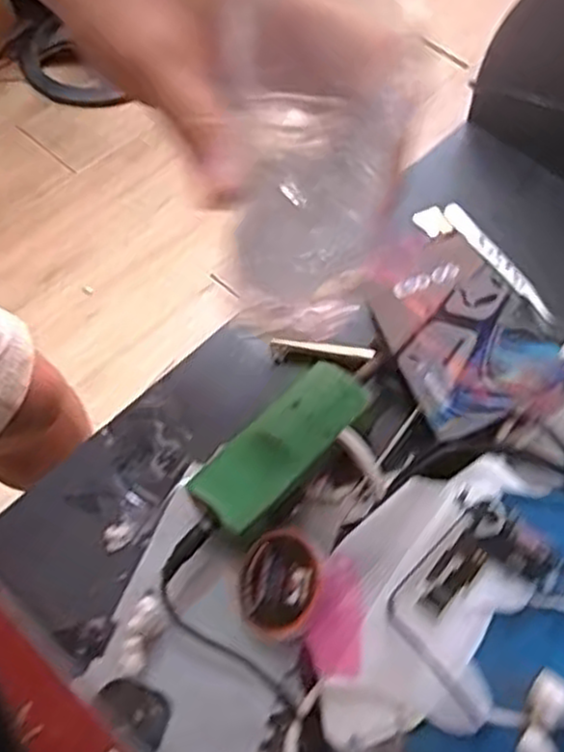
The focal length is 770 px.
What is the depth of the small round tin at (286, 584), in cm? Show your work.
Endpoints: (280, 528), (280, 641)
Real size: about 5.3 cm
Apparent size = 641 - 528 = 113 px
Distance from the camera = focal length * real size / apparent size = 770 * 5.3 / 113 = 36.1 cm
